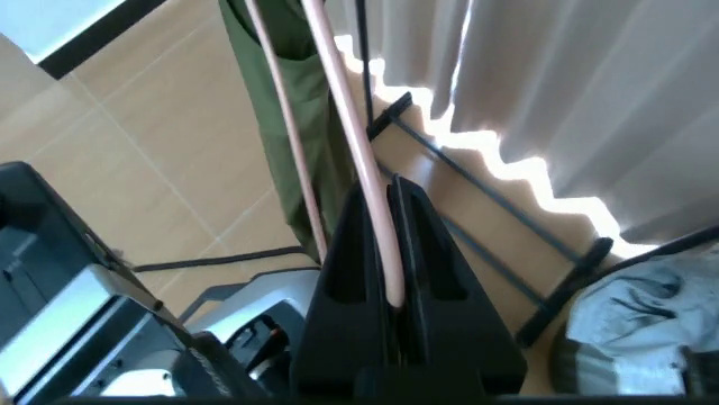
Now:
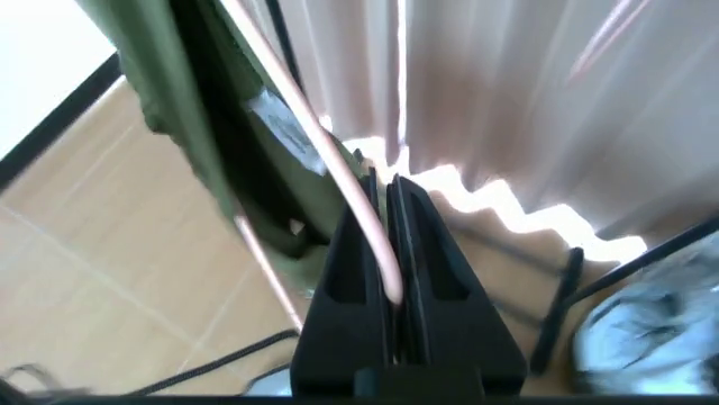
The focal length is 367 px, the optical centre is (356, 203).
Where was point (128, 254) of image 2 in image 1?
[174, 145]
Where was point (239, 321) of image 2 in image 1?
[259, 227]
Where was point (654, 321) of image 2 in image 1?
[648, 302]
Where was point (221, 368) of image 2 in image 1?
[234, 264]
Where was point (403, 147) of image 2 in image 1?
[451, 103]
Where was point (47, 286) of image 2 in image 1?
[102, 157]
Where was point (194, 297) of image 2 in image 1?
[224, 197]
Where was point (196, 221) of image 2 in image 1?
[239, 128]
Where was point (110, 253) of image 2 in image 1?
[159, 141]
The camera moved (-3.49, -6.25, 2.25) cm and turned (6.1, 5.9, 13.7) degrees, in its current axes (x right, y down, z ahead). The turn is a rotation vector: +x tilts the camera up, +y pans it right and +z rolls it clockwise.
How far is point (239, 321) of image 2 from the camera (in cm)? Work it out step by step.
In image 1: (259, 227)
Lens distortion: small
Corrected for the turn = (259, 227) rotated by (-6.1, -5.9, -13.7) degrees = (229, 296)
Disparity in y = 296 - 321 = -25 px
Pixels from centre = 296 - 203 = 93 px
Depth = (focal length * move down - pixels from centre * move ahead) / disparity = (367 * (-6.25) - 93 * 2.25) / (-25) = (-2293.75 - 209.25) / (-25) = -2503 / (-25) = 100.1 cm
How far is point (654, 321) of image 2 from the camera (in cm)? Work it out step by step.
In image 1: (648, 302)
Lens distortion: small
Corrected for the turn = (648, 302) rotated by (-6.1, -5.9, -13.7) degrees = (615, 271)
Disparity in y = 271 - 321 = -50 px
Pixels from centre = 271 - 203 = 68 px
Depth = (focal length * move down - pixels from centre * move ahead) / disparity = (367 * (-6.25) - 68 * 2.25) / (-50) = (-2293.75 - 153) / (-50) = -2446.75 / (-50) = 48.9 cm
